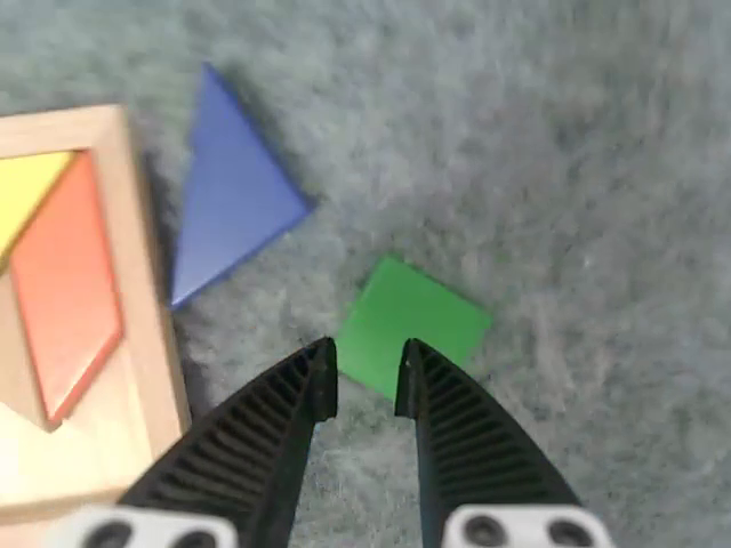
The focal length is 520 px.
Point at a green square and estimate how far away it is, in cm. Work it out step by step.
Pixel: (417, 315)
Edge pixels: (374, 390), (440, 284)
Span in pixels = sqrt((440 - 374)^2 + (390 - 284)^2) = 125 px
Real span ≈ 3.6 cm
Depth = focal length * real span / span in pixels = 520 * 3.6 / 125 = 15.0 cm
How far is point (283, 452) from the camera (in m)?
0.090
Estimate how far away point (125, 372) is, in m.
0.151
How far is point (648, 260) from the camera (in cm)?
15.4
